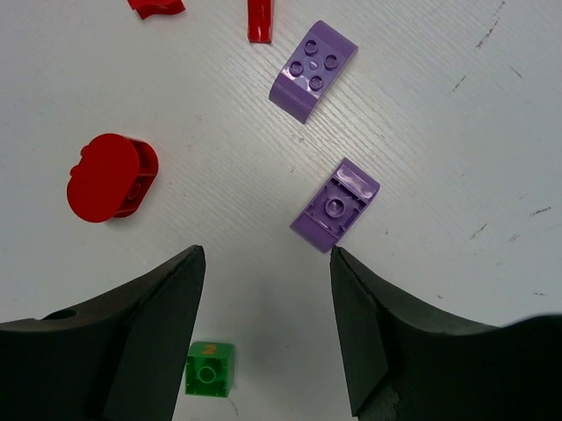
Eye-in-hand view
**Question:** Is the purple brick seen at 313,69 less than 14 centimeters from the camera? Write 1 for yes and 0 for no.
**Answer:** 0

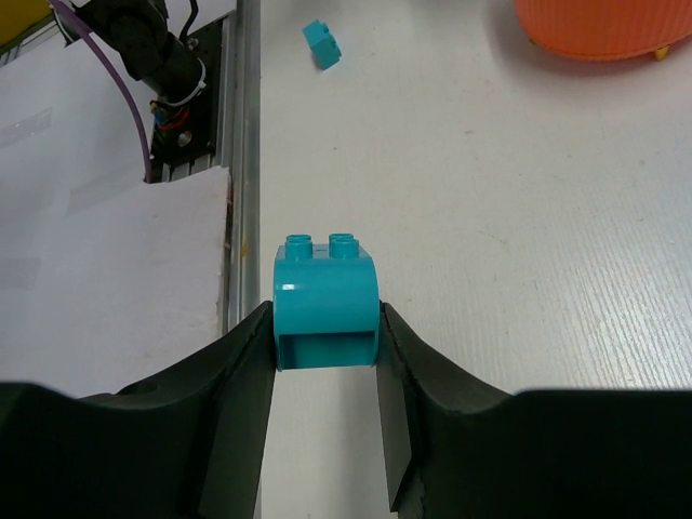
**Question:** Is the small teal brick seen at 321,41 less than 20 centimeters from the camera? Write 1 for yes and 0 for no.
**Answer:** 0

